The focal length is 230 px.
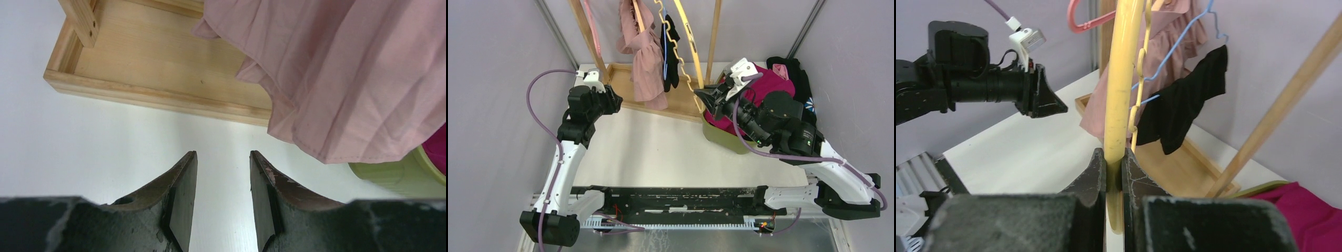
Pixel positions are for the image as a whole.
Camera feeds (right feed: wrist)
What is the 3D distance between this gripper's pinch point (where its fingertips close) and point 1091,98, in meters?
0.29

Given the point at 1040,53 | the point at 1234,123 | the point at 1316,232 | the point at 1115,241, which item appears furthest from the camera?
the point at 1040,53

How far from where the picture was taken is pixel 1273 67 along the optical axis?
0.59m

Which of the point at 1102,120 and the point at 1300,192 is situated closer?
the point at 1102,120

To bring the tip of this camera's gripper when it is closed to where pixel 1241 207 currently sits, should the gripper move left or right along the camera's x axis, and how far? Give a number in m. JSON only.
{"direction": "right", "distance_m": 0.020}

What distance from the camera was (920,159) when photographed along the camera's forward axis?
27.40 inches

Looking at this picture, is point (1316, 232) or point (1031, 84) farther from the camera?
point (1316, 232)

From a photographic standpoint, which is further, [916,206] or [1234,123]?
[1234,123]

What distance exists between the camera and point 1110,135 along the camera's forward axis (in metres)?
0.11

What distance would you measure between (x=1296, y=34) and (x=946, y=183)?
3.256ft

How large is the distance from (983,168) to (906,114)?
424 mm

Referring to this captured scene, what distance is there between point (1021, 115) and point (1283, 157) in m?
0.89

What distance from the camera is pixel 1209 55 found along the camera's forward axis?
0.53 metres

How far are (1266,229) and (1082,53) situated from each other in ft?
3.38

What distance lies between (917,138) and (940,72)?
0.52 meters

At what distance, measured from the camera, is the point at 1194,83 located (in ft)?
1.56

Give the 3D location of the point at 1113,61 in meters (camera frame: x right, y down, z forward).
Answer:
(-0.002, -0.028, 0.097)

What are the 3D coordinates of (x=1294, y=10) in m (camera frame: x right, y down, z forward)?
(0.397, -0.262, 0.505)

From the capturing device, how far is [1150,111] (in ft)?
1.34

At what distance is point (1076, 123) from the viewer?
32.63 inches

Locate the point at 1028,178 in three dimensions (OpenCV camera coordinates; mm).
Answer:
(-264, 154, 673)

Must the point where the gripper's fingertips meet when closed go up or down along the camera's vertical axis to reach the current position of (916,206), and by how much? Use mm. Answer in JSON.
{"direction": "down", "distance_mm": 137}

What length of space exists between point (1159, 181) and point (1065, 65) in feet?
2.00

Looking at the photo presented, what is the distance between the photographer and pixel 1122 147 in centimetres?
11.6

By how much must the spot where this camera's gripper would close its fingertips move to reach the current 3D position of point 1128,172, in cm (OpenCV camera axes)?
(0.6, 0.3, -5.0)

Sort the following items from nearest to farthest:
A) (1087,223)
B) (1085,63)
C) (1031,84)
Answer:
(1087,223), (1031,84), (1085,63)

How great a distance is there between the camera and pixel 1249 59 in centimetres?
62.0
